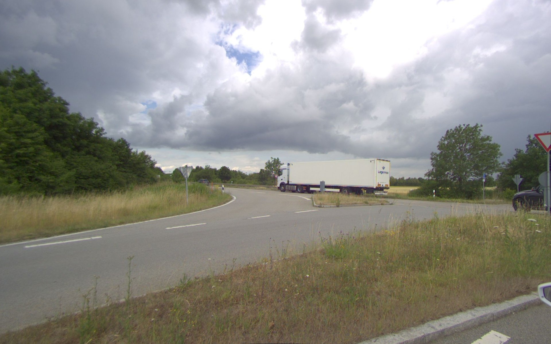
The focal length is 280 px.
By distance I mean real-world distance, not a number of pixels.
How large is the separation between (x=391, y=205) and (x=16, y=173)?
921 inches

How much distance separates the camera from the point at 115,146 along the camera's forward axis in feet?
108

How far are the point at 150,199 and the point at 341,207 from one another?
450 inches

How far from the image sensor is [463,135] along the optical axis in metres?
35.9

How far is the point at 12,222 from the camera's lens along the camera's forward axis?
9.39 metres

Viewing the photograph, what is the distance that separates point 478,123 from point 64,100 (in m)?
42.5

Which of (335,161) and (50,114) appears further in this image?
(335,161)

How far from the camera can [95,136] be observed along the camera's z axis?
1036 inches

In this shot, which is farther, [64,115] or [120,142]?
[120,142]

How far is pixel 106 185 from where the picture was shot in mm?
24489

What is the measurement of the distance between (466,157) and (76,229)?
40494 mm

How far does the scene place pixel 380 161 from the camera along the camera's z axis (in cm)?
2817

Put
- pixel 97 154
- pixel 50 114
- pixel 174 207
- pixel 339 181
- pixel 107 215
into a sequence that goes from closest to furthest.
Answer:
pixel 107 215 → pixel 174 207 → pixel 50 114 → pixel 97 154 → pixel 339 181

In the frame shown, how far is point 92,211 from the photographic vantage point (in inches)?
458

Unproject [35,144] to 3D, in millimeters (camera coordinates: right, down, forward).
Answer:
(-16576, -1943, 19344)

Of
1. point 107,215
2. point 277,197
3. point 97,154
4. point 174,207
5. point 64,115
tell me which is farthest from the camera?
point 97,154

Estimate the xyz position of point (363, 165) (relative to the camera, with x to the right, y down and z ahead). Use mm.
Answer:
(9004, -853, 29770)

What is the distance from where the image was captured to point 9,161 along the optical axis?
18.0m

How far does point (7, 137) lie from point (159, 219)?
15349 millimetres

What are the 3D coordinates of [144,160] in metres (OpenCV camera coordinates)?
(-18.12, -1.84, 38.34)

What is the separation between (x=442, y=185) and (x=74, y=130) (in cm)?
3956

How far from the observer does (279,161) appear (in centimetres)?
5943

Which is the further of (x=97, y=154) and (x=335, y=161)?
(x=335, y=161)
